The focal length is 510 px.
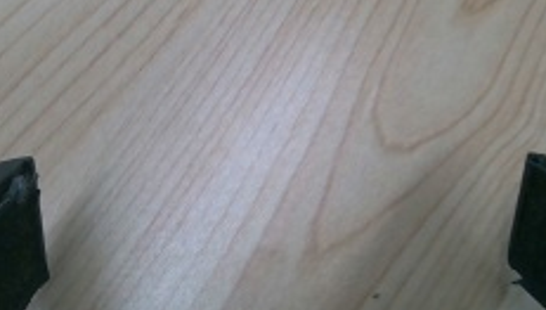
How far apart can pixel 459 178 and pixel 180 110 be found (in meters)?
0.063

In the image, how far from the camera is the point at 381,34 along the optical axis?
0.127m

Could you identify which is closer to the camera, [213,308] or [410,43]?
[213,308]

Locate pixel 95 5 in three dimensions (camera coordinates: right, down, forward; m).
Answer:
(-0.046, -0.038, 0.127)

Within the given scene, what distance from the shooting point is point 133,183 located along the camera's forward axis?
111 mm

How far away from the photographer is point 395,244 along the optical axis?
0.358ft

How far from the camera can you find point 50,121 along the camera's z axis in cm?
11.5

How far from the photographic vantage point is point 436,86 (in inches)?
4.83

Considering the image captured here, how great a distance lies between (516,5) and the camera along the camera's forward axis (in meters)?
0.132

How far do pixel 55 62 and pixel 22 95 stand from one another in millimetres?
11

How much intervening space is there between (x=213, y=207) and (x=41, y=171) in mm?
40

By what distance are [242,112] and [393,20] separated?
0.045 metres

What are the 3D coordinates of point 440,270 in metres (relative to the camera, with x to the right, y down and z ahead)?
(0.034, 0.023, 0.108)

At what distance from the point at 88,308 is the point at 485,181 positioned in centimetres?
8.8

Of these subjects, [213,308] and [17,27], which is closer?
[213,308]

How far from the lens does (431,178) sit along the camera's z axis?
115 millimetres

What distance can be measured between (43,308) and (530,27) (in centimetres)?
12.9

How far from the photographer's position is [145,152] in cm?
11.4

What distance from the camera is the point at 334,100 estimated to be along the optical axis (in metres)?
0.120

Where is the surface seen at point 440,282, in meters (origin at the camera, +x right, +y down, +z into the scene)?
(0.033, 0.026, 0.107)
